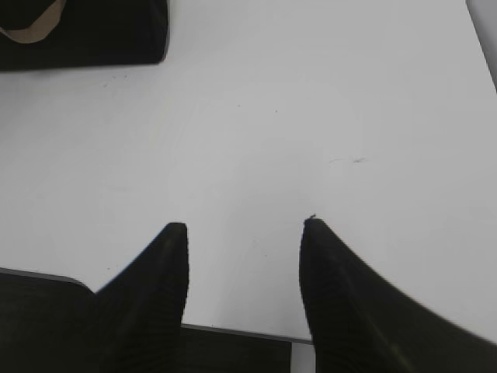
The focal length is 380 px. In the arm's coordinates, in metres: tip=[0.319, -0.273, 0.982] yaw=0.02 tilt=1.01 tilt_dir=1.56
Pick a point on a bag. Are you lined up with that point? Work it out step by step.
Bag: pixel (85, 35)
Going straight down, the gripper lands at: (229, 350)
Gap right in the image ≈ -0.165 m
Gap up in the image ≈ 0.319 m
Image right, in the arm's axes = (cos(yaw), sin(yaw)) = (cos(0.02), sin(0.02)) = (1.000, 0.020)
Image up, in the arm's axes = (-sin(yaw), cos(yaw)) = (-0.020, 1.000)
Move = gap right · image right + gap up · image up = -0.165 · (1.000, 0.020) + 0.319 · (-0.020, 1.000) = (-0.171, 0.316) m
Target = tip + move = (0.319, -0.273) + (-0.171, 0.316) = (0.148, 0.043) m
Distance to move = √((-0.171)² + 0.316²) = 0.359 m
Lined up (within 0.02 m)? 0.359 ≥ 0.02, so no
